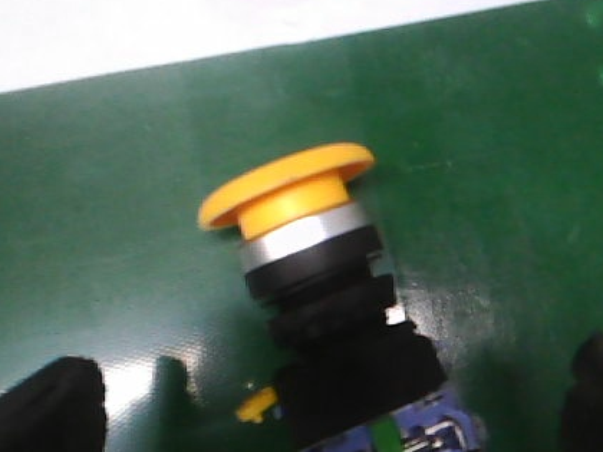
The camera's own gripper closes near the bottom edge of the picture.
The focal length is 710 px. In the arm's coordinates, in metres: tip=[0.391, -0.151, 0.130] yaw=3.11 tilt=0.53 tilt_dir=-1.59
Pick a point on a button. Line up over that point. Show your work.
Button: at (340, 392)
Where the gripper would land: (339, 435)
Offset right in the picture ≈ 0.001 m
Offset up in the picture ≈ 0.009 m
Picture right, in the arm's axes = (cos(yaw), sin(yaw)) = (cos(3.11), sin(3.11)) = (-1.000, 0.032)
Picture up, in the arm's axes = (-sin(yaw), cos(yaw)) = (-0.032, -1.000)
Move = offset right × picture right + offset up × picture up = 0.001 × (-1.000, 0.032) + 0.009 × (-0.032, -1.000) = (-0.001, -0.009) m
Target = tip + move = (0.391, -0.151) + (-0.001, -0.009) = (0.390, -0.160) m
Length of the move = √((-0.001)² + (-0.009)²) = 0.009 m
Lined up before the move (within 0.02 m)? 0.009 < 0.02, so yes
